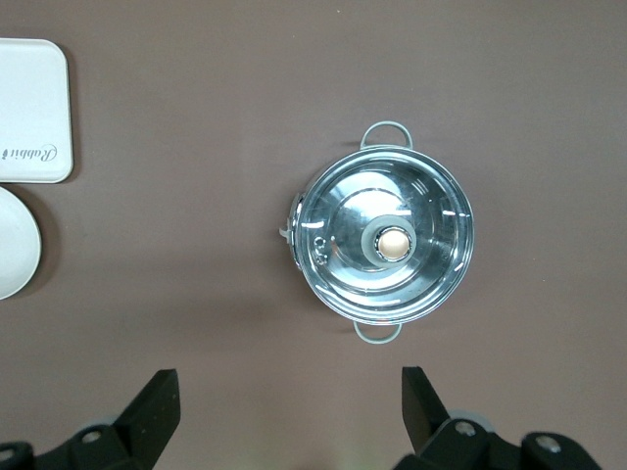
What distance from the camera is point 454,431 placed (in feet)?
0.337

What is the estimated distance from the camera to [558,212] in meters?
0.635

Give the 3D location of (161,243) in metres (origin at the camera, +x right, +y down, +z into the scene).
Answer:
(-0.258, 0.011, 0.631)

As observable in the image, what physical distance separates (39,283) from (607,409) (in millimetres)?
1025

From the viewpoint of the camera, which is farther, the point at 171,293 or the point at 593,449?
the point at 593,449

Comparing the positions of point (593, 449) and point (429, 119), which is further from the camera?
point (593, 449)

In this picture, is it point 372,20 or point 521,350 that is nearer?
point 372,20

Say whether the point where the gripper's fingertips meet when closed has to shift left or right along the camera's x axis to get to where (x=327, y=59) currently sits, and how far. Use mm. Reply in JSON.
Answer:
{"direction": "right", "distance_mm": 29}

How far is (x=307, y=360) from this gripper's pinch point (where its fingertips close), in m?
0.520

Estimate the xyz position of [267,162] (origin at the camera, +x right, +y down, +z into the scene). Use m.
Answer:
(-0.078, -0.121, 0.617)

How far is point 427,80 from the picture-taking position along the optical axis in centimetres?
60.4

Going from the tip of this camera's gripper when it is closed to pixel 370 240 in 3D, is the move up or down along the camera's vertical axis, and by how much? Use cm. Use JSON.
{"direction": "up", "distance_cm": 5.5}

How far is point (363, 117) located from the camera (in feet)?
2.002

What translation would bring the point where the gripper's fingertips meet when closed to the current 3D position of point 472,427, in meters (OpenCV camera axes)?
(0.053, -0.008, -0.062)

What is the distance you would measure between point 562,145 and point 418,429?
656 mm

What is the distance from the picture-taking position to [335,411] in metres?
0.672

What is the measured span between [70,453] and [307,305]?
55.5 centimetres

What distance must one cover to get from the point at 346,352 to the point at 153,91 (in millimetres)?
536

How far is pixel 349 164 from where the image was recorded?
51.9 cm

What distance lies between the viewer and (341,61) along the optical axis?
598mm

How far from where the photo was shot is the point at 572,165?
0.625 meters

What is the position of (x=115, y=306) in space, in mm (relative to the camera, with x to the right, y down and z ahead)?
(-344, 121, 644)

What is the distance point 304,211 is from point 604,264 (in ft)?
1.753

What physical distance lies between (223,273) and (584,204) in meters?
0.619

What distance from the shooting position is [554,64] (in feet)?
1.979
